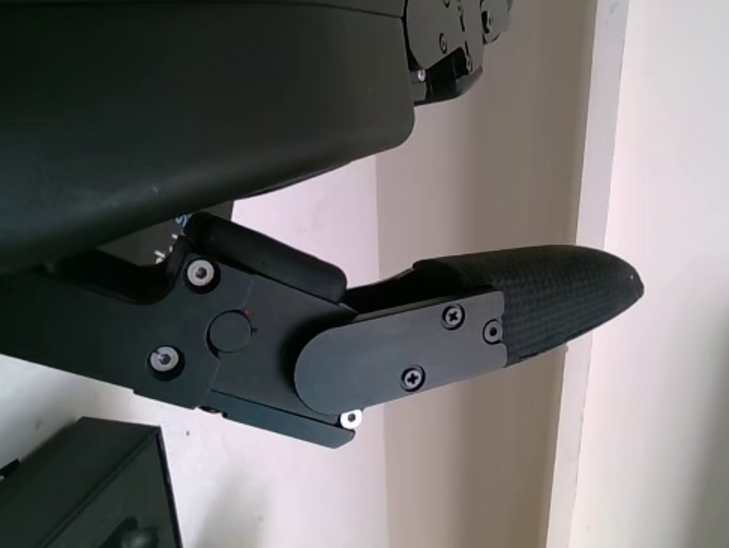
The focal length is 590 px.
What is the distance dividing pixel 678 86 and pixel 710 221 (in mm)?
59

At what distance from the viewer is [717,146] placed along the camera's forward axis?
234mm

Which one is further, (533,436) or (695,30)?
(533,436)

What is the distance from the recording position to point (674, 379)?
0.903ft

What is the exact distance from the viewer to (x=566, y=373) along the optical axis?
0.885ft

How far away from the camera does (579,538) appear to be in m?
0.32

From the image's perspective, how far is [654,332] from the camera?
0.878ft

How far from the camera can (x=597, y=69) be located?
22.2 centimetres

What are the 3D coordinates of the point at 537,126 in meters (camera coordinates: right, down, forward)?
(0.073, -0.062, 0.249)

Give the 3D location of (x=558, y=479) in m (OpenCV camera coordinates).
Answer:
(0.096, 0.102, 0.291)

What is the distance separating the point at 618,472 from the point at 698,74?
0.633ft

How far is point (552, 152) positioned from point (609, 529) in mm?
205

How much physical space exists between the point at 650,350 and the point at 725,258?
5.2cm

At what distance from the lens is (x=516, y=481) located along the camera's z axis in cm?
31.6

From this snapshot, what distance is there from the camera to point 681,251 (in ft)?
0.83
